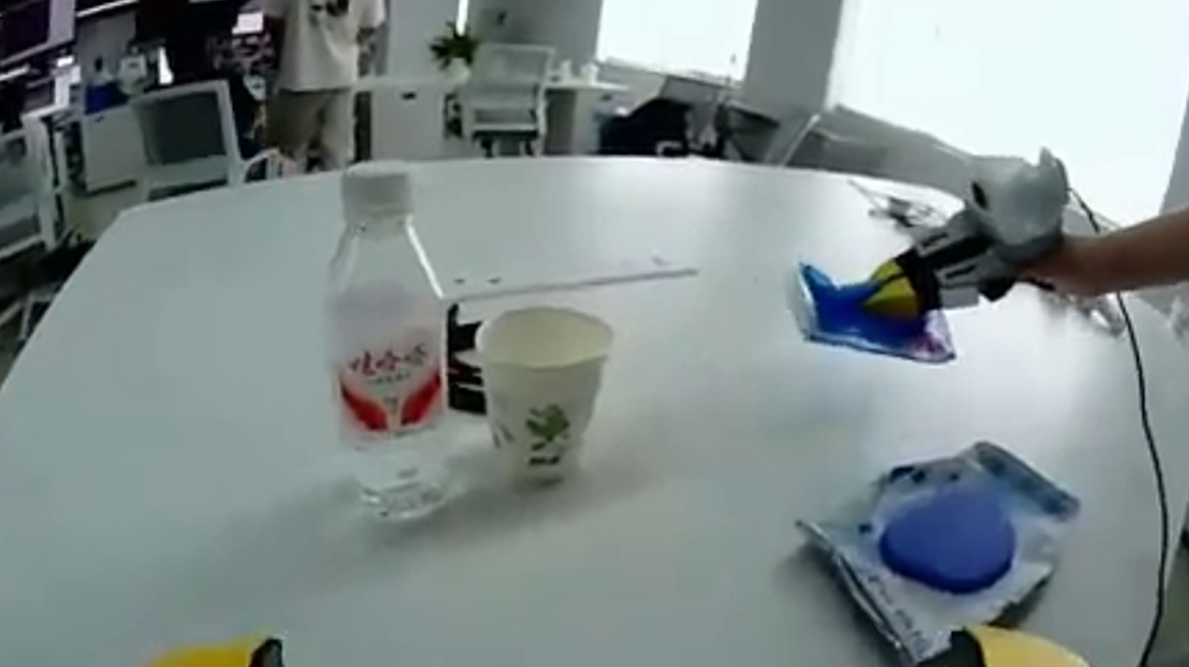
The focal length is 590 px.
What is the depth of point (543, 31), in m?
4.565
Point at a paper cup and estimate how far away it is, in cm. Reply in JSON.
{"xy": [551, 391], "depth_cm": 29.0}
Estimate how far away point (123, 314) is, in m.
0.433
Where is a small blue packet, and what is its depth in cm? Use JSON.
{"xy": [833, 314], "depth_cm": 40.4}
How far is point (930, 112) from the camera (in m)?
2.112
